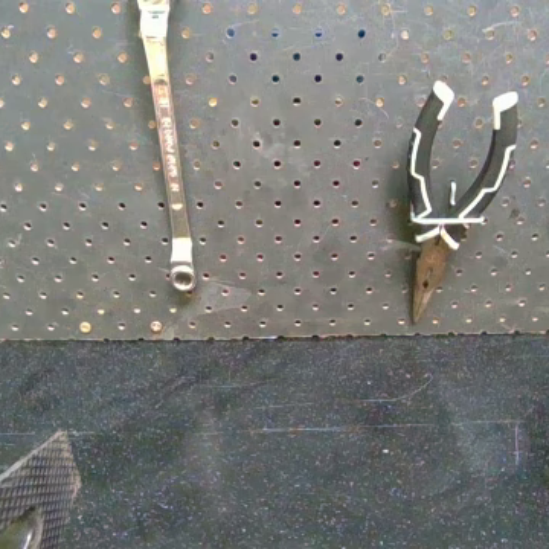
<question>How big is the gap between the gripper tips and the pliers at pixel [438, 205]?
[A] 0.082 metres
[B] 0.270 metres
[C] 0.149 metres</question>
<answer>B</answer>
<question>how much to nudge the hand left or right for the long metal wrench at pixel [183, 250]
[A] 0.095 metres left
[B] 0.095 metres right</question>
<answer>A</answer>
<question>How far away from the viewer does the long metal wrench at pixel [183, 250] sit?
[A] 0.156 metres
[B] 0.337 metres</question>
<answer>B</answer>
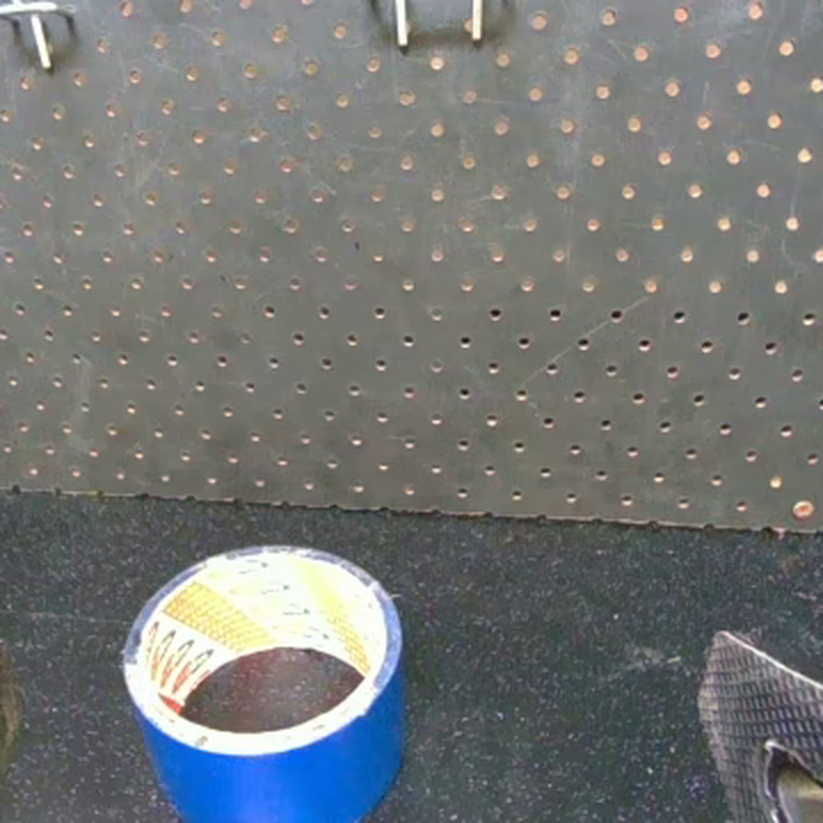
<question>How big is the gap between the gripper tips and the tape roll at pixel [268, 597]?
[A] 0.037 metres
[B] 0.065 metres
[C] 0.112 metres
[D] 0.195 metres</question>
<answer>D</answer>
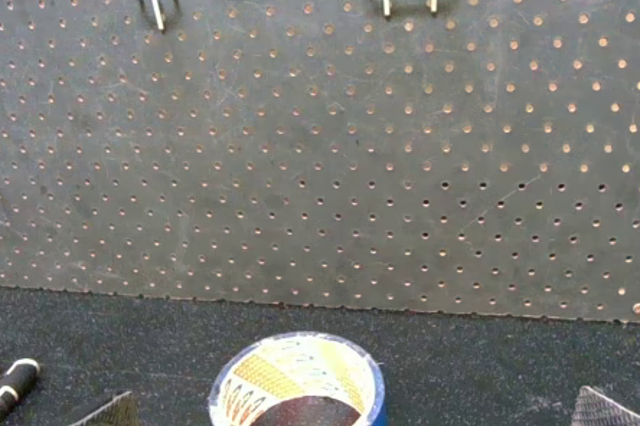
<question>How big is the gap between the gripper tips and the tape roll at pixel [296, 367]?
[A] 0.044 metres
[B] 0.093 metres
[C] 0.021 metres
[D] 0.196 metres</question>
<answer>D</answer>
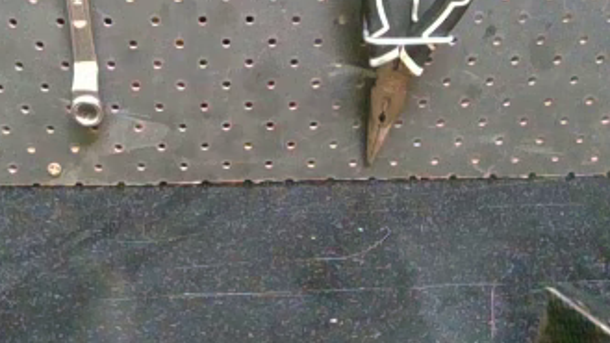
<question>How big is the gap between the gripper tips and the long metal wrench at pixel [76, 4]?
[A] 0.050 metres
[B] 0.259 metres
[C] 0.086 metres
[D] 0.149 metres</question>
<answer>B</answer>
